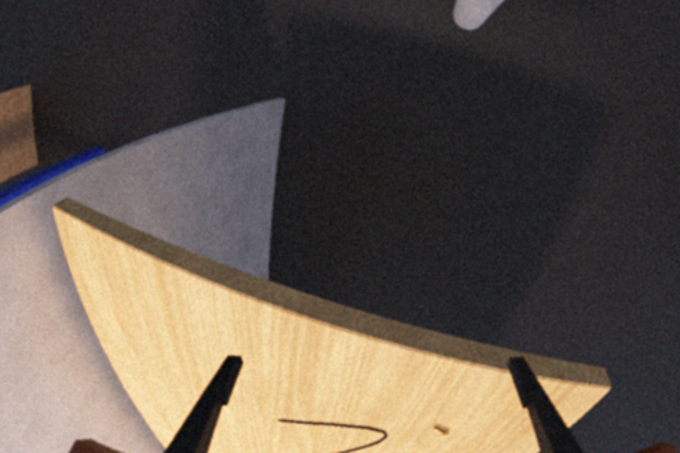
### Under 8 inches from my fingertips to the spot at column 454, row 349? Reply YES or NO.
YES.

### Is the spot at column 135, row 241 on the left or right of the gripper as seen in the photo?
Left for the spot at column 135, row 241.

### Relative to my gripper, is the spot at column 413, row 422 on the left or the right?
Right, as far as I can tell.

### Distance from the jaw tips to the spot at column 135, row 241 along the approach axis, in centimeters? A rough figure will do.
About 16 centimeters, forward only.

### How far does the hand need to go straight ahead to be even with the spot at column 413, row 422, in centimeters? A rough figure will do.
I'd say 10 centimeters.

